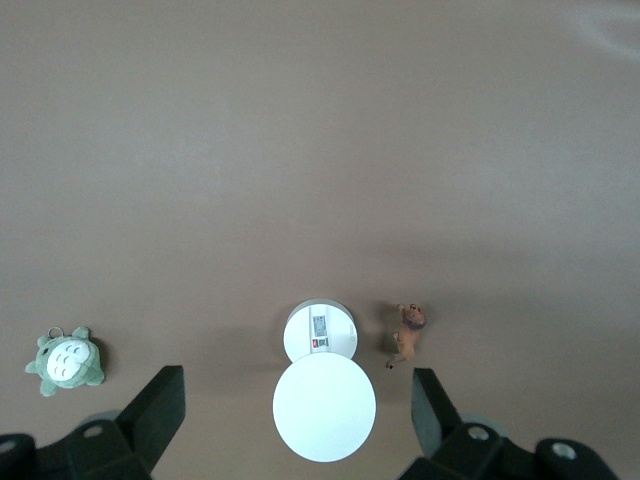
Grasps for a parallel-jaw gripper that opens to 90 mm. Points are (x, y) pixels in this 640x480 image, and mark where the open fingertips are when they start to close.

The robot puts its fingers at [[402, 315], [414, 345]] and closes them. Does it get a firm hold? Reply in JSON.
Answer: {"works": false, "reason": "too_narrow"}

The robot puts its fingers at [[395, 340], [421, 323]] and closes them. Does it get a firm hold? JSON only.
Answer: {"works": false, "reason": "finger_hits_object"}

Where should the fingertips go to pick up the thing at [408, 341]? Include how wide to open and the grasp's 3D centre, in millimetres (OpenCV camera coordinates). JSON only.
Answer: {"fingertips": [[393, 328], [423, 332]], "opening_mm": 49, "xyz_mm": [134, 135, 607]}

